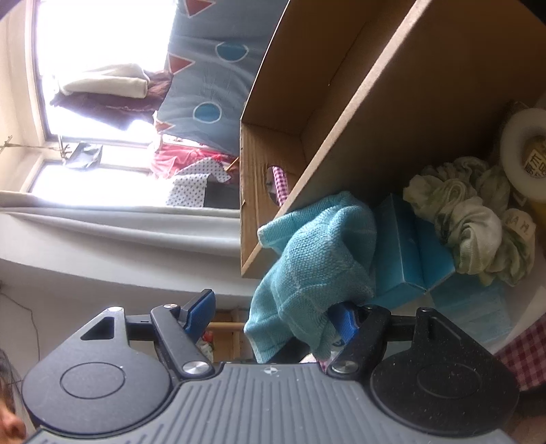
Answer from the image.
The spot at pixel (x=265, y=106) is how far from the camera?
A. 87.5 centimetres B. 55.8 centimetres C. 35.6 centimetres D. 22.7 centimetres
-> C
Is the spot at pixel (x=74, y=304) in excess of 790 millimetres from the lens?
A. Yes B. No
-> A
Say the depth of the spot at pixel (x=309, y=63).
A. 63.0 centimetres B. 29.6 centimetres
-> B
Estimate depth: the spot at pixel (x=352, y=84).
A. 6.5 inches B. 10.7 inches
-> B
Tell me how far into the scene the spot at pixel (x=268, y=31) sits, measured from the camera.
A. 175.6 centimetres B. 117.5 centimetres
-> B
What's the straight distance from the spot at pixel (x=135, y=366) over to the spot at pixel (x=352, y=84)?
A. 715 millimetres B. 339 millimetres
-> B
